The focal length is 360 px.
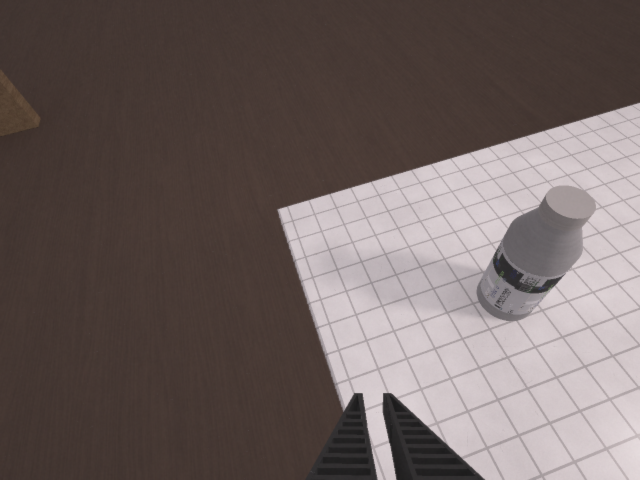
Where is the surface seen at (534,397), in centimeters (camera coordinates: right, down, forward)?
(17.7, 13.0, 29.9)

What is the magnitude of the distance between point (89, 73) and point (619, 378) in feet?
9.413

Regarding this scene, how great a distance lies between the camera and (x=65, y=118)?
79.15 inches

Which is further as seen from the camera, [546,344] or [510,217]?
[510,217]

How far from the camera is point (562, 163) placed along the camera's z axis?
45.0 centimetres

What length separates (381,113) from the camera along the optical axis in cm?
179.0

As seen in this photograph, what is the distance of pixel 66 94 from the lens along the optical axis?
2164 mm

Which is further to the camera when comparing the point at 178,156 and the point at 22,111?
the point at 22,111

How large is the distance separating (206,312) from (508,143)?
3.439 feet

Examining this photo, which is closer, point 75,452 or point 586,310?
point 586,310

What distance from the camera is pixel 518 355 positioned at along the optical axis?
12.58 inches

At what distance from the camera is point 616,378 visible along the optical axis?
30.2cm

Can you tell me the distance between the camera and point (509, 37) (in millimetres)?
2109

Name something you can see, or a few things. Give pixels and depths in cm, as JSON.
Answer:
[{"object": "bottle", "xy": [535, 254], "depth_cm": 26.3}]

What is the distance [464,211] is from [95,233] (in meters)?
1.520

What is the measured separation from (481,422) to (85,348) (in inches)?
50.61

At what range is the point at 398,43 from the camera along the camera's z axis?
2.179 metres

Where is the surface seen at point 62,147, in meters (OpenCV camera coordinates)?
(-1.314, -0.472, 1.853)
